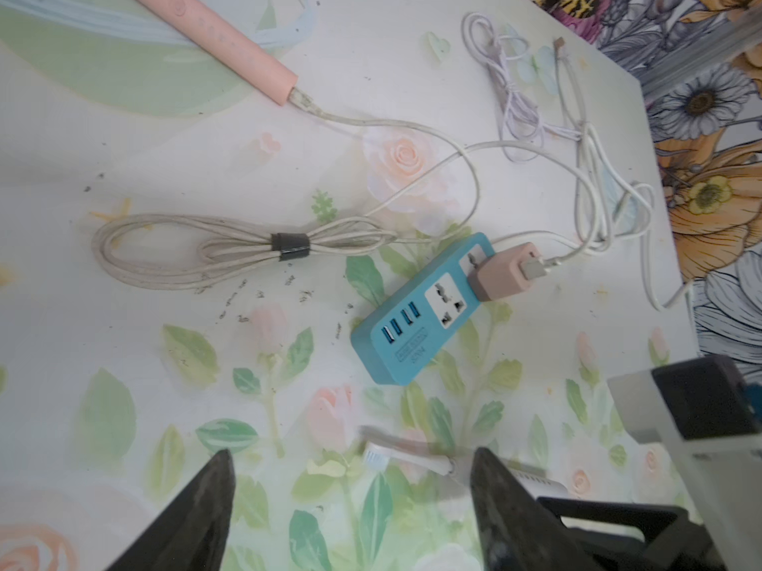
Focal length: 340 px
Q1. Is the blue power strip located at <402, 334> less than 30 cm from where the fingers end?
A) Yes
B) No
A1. A) Yes

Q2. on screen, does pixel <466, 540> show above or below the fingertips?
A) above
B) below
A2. B) below

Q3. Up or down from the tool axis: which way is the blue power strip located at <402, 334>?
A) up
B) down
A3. B) down

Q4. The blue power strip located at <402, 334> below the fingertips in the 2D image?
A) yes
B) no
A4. B) no

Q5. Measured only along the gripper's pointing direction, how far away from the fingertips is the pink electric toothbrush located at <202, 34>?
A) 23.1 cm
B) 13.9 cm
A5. A) 23.1 cm

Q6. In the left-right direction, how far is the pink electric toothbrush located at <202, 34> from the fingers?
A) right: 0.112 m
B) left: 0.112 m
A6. B) left: 0.112 m

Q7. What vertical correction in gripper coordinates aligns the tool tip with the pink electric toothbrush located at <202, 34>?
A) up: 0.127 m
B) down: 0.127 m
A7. A) up: 0.127 m

